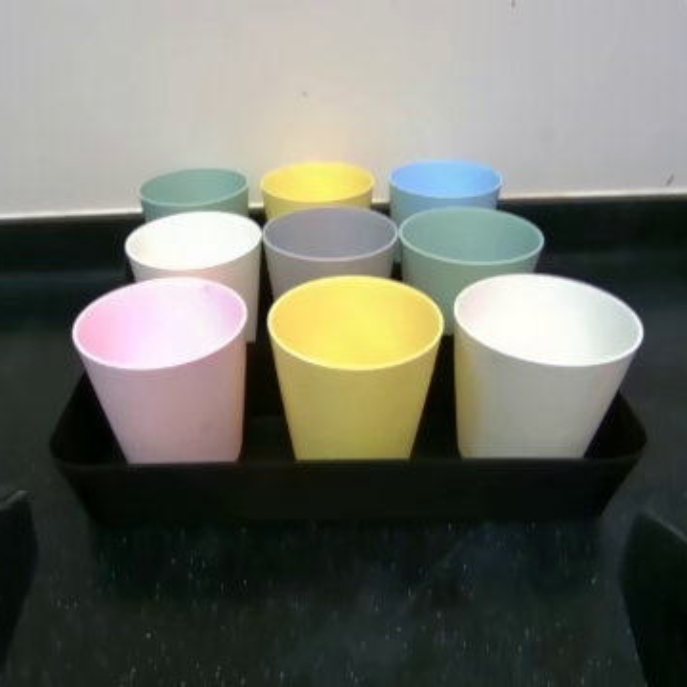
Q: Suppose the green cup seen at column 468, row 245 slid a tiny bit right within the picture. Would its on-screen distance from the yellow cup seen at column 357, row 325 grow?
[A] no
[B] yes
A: [B] yes
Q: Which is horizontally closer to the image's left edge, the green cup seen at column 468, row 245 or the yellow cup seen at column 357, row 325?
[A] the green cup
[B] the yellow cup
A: [B] the yellow cup
